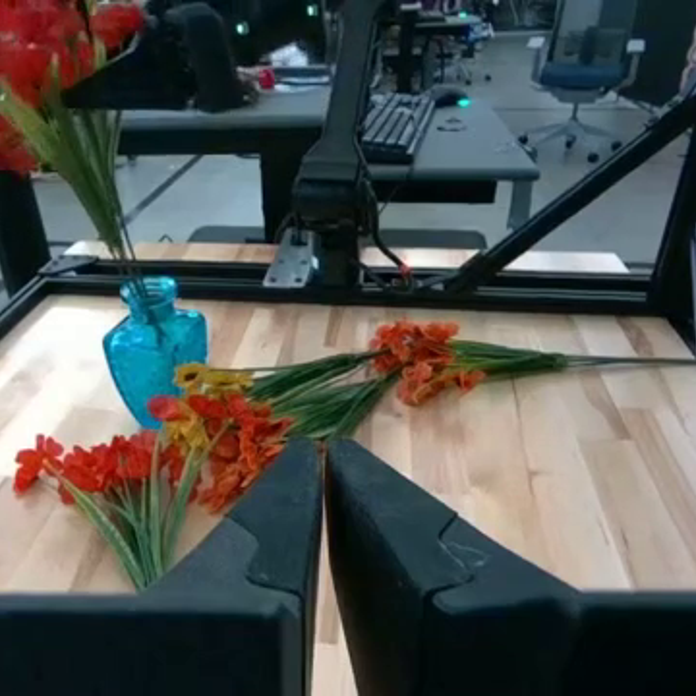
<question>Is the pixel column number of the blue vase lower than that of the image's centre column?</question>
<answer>yes</answer>
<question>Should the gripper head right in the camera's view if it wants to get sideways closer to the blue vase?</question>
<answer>no</answer>
